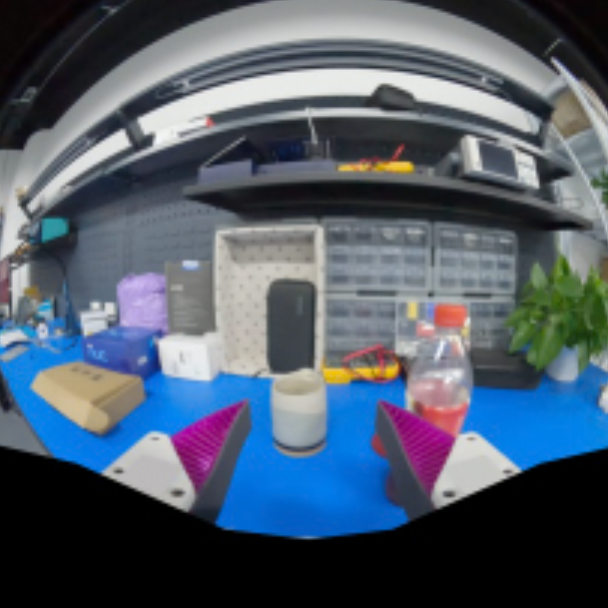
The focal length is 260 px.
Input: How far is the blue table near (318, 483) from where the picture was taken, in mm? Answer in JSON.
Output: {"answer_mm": 272}
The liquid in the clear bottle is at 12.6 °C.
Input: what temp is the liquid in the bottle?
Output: 12.6 °C
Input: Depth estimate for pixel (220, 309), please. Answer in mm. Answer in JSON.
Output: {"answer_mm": 598}
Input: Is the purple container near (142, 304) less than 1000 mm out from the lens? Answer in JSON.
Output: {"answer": true}
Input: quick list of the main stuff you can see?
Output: A cup, a bottle with red liquid, a potted plant, several boxes, a fabric bin with a case in it, clear drawer units, shelves and two gripper fingers.
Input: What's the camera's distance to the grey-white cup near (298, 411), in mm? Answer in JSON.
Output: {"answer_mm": 314}
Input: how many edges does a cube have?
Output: A cube has 12 edges.
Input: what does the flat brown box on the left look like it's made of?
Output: Cardboard
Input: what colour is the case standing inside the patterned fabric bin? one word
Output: Black
